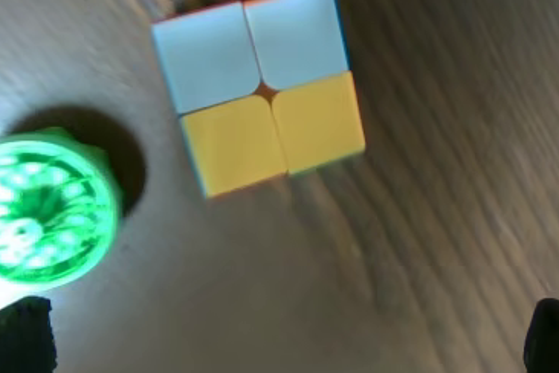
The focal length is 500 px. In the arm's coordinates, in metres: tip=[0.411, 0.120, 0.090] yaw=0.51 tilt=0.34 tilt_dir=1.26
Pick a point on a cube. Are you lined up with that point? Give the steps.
Cube: at (229, 132)
Where the gripper would land: (213, 181)
Error right in the image ≈ -0.001 m
Error up in the image ≈ 0.028 m
Image right, in the arm's axes = (cos(yaw), sin(yaw)) = (cos(0.51), sin(0.51)) = (0.873, 0.488)
Image up, in the arm's axes = (-sin(yaw), cos(yaw)) = (-0.488, 0.873)
Move = error right × image right + error up × image up = -0.001 × (0.873, 0.488) + 0.028 × (-0.488, 0.873) = (-0.015, 0.024) m
Goal = tip + move = (0.411, 0.120) + (-0.015, 0.024) = (0.396, 0.144) m
Length of the move = √((-0.015)² + 0.024²) = 0.028 m
Lined up (within 0.02 m)? 0.028 ≥ 0.02, so no
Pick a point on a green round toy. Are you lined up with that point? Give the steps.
Green round toy: at (37, 193)
Where the gripper would land: (213, 181)
Error right in the image ≈ -0.057 m
Error up in the image ≈ 0.007 m, ignoring height (the point only appears below the landing spot because of the viewpoint)
Image right, in the arm's axes = (cos(yaw), sin(yaw)) = (cos(0.51), sin(0.51)) = (0.873, 0.488)
Image up, in the arm's axes = (-sin(yaw), cos(yaw)) = (-0.488, 0.873)
Move = error right × image right + error up × image up = -0.057 × (0.873, 0.488) + 0.007 × (-0.488, 0.873) = (-0.053, -0.022) m
Goal = tip + move = (0.411, 0.120) + (-0.053, -0.022) = (0.358, 0.098) m
Length of the move = √((-0.053)² + (-0.022)²) = 0.057 m
Lined up (within 0.02 m)? 0.057 ≥ 0.02, so no
